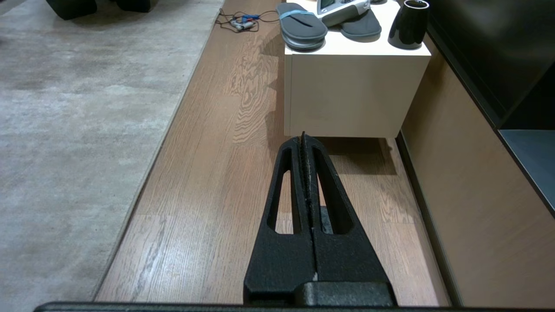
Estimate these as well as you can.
What's the camera's distance to the spot at pixel (47,29)? Roughly is fine.
1.7 meters

Is the spot at pixel (52,14) at a shallower depth than the spot at pixel (235,120)? True or false?
False

Does the spot at pixel (537,258) or the spot at pixel (88,71) sit farther from the camera?
The spot at pixel (88,71)

Depth reading at the spot at pixel (216,77)? Roughly is fine.
1.4 meters

